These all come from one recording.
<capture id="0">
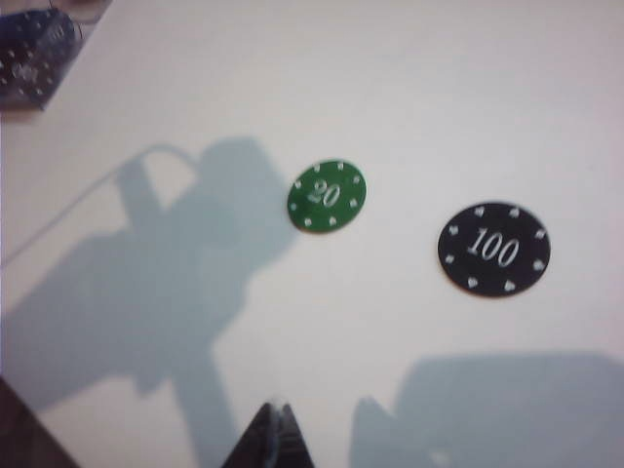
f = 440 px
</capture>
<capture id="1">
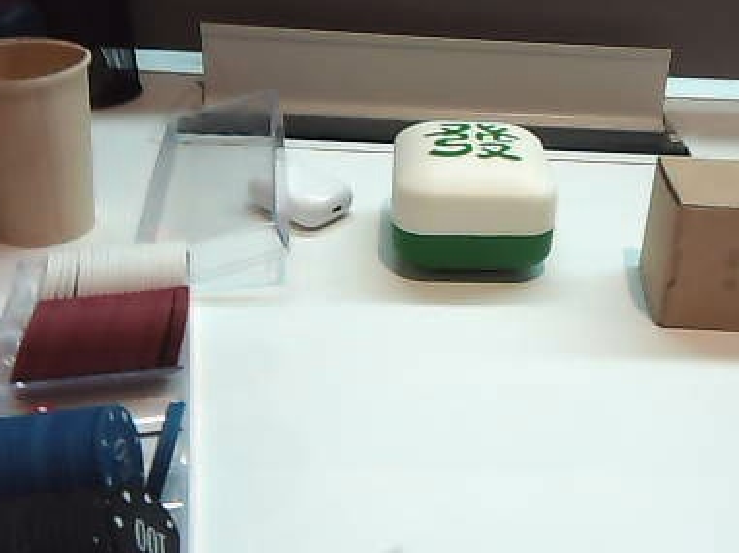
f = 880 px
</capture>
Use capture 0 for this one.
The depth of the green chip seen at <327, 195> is 206 millimetres.
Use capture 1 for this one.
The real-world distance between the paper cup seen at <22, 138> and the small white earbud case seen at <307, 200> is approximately 146 millimetres.
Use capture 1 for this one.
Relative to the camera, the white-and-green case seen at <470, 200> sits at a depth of 439 millimetres.
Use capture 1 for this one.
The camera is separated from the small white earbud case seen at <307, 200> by 512 millimetres.
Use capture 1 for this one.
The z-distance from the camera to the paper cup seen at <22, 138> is 467 millimetres.
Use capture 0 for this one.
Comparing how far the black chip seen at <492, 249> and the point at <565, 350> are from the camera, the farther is the black chip seen at <492, 249>.
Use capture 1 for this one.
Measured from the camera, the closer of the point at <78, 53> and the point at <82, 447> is the point at <82, 447>.
